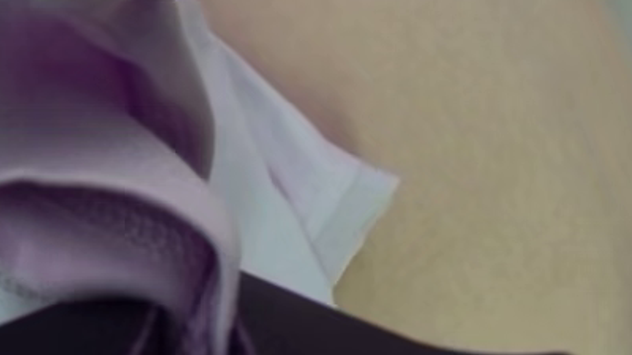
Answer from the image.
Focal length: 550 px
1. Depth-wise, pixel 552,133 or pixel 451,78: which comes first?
pixel 451,78
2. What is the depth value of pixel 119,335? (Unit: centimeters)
6.5 centimetres
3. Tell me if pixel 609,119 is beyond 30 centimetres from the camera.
yes
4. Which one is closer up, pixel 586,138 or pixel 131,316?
pixel 131,316
